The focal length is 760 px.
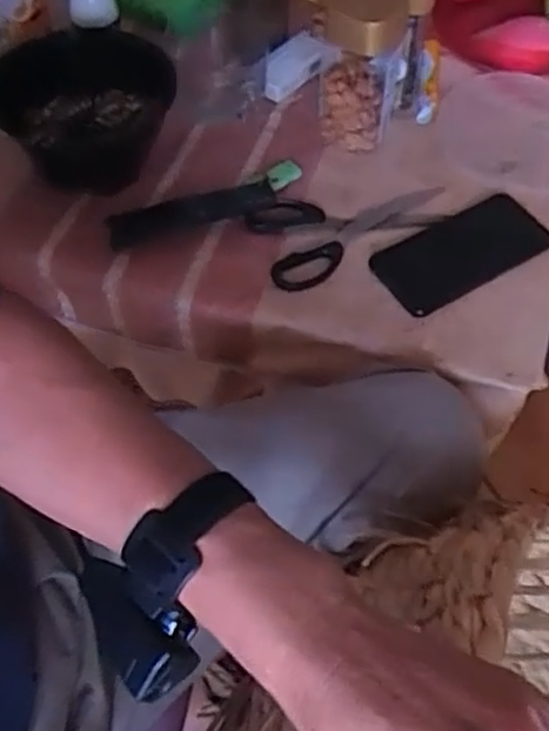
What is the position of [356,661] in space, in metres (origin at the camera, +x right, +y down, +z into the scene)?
(0.034, 0.124, 0.317)

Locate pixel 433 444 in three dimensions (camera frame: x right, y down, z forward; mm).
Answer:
(110, 55, 522)

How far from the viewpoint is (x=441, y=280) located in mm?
660

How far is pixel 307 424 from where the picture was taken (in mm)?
552

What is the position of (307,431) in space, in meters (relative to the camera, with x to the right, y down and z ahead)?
(0.024, 0.048, 0.550)

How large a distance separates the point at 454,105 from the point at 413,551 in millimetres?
507

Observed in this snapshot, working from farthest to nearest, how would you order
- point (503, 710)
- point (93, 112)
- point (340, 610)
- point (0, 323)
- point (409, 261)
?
point (93, 112) → point (409, 261) → point (0, 323) → point (340, 610) → point (503, 710)

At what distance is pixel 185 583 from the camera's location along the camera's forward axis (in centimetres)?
34.6

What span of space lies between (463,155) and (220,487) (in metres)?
0.52

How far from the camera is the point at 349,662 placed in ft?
1.04

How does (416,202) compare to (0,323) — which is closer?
(0,323)

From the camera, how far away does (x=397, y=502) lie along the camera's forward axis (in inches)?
20.47

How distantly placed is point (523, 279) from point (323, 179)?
0.695 ft

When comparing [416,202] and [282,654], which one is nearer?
[282,654]

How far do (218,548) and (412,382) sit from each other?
262 mm

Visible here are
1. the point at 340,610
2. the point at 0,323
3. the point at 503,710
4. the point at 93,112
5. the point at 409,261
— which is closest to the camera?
the point at 503,710

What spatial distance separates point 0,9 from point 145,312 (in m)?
0.33

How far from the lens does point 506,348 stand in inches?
24.68

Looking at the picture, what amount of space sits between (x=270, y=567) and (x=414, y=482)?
20.2 cm

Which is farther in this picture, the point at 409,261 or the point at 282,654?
the point at 409,261

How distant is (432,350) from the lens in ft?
2.05

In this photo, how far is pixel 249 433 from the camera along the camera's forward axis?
55.8 cm

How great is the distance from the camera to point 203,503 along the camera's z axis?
35.7 centimetres
